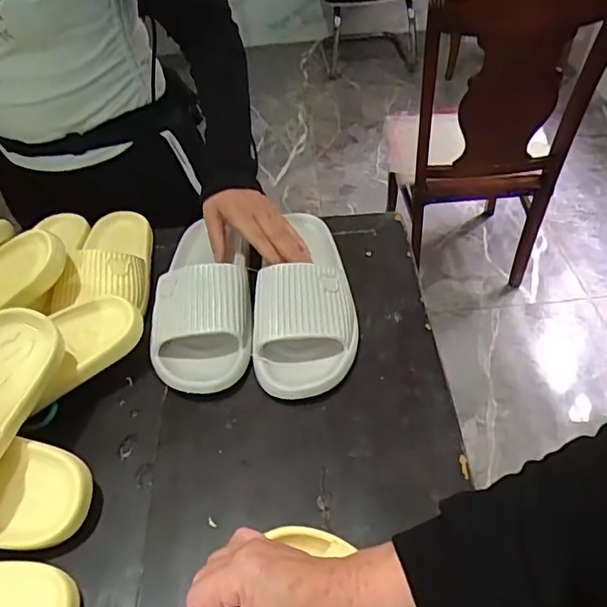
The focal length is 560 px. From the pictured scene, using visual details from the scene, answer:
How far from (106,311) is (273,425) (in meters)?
0.21

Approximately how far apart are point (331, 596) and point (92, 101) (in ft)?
2.28

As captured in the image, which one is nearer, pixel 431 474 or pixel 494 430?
pixel 431 474

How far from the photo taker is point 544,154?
5.186 ft

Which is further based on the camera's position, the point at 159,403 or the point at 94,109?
the point at 94,109

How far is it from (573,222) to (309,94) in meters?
1.29

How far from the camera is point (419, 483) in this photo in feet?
1.62

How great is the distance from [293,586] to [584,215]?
2267 mm

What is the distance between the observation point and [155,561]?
0.46 m

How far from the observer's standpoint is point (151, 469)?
515 mm

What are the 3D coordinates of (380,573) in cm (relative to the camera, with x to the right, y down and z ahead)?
(4.6, 16.2, 33.7)

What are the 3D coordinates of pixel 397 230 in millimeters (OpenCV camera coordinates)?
(123, -95, 738)

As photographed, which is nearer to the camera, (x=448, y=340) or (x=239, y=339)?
(x=239, y=339)

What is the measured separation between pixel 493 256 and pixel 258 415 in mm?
1860

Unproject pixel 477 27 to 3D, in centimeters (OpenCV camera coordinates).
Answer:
(35.7, -56.5, 114.9)

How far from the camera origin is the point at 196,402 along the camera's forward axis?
1.836ft

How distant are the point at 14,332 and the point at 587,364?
1.66 meters

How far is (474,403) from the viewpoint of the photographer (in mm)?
1618

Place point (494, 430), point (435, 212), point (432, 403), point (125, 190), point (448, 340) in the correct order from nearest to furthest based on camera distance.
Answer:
point (432, 403) → point (125, 190) → point (494, 430) → point (448, 340) → point (435, 212)

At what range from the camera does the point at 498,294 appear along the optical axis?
189.9cm

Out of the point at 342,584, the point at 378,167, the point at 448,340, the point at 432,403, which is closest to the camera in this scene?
the point at 342,584

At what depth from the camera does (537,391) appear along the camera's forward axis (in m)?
1.66

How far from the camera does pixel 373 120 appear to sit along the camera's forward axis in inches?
101.26
